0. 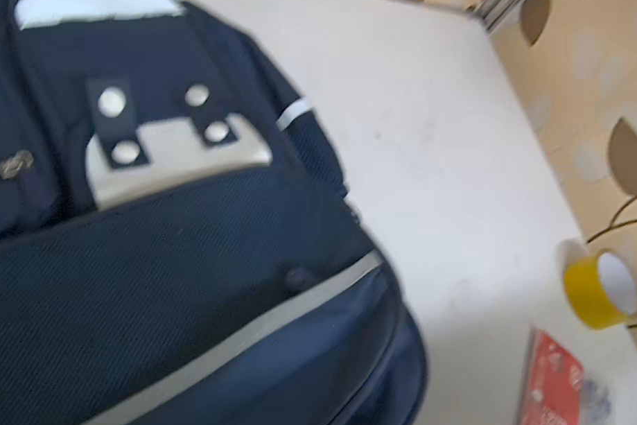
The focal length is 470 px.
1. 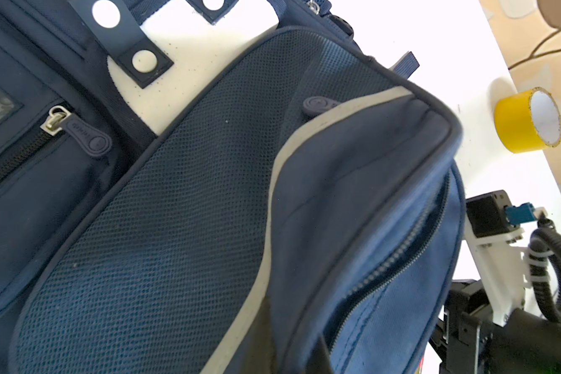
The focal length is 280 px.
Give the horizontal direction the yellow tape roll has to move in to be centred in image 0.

left

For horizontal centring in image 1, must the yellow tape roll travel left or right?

left

